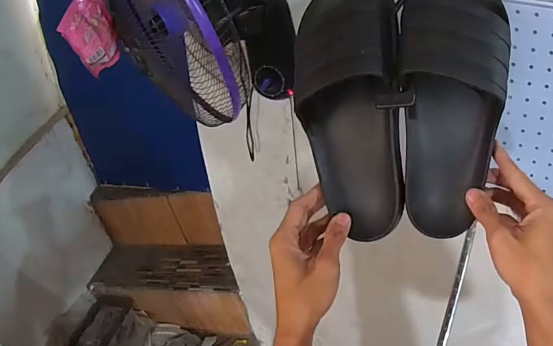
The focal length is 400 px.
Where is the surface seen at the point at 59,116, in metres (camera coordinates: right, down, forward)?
(-0.865, -0.235, 1.390)

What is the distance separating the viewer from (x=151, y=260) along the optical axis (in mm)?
1534

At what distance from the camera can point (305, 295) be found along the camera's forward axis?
14.40 inches

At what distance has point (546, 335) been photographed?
0.270 meters

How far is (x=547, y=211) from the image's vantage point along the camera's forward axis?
0.981 feet

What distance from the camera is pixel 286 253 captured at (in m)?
0.385

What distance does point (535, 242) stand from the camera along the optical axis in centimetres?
29.1

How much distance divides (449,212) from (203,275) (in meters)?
1.110

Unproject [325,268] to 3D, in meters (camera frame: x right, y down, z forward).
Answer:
(0.046, 0.092, 0.377)

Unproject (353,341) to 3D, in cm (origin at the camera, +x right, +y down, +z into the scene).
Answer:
(22.4, 52.5, 115.5)

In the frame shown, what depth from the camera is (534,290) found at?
282 millimetres

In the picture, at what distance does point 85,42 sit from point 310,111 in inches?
14.38

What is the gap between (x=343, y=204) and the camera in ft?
1.354

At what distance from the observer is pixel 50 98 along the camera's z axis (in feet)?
4.710
